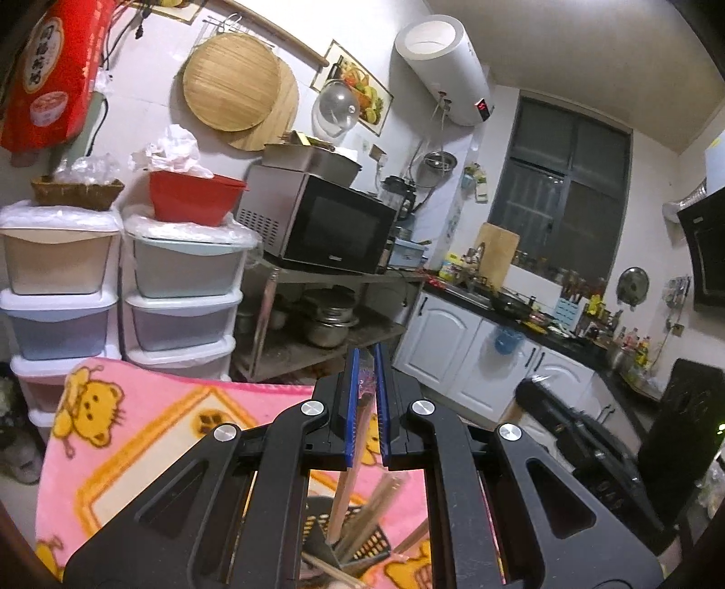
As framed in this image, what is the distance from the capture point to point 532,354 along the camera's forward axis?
137.4 cm

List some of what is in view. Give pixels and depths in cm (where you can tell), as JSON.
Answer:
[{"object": "pink blanket", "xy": [149, 435], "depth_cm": 32.1}, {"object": "wooden stick", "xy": [346, 480]}]

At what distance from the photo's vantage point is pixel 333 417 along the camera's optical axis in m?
0.074

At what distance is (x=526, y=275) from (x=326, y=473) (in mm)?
1993

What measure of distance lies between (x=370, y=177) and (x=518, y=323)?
119.1cm

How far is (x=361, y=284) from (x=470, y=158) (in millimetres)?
1281

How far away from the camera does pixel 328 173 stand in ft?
2.610

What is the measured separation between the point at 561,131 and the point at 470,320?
192.4cm

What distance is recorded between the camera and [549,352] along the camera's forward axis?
131.8 centimetres

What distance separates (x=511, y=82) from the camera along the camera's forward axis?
1.688 metres

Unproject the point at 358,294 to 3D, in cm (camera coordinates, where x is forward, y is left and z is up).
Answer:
(189.8, 2.1, -3.6)

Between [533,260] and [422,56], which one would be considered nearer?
[422,56]

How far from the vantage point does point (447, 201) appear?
1898mm

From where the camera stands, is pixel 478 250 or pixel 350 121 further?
pixel 478 250

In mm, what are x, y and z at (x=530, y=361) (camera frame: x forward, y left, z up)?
(1380, -983, -425)

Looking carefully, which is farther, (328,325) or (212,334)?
(328,325)

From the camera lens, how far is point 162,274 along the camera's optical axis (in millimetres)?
513

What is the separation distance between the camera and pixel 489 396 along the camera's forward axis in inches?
59.97
